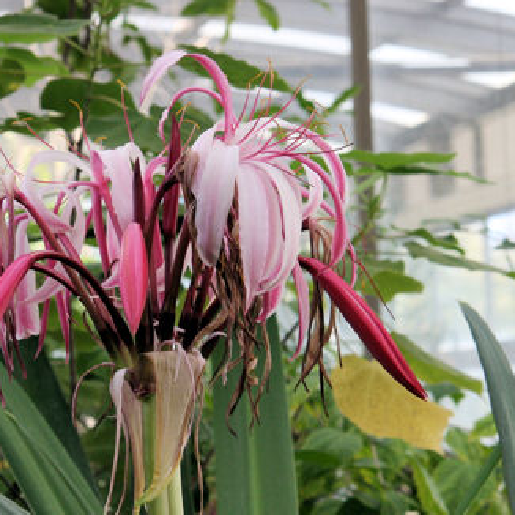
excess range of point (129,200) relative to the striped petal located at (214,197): 9.7 cm
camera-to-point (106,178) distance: 72.2 cm
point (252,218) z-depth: 60.6 cm
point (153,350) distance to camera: 65.5 cm
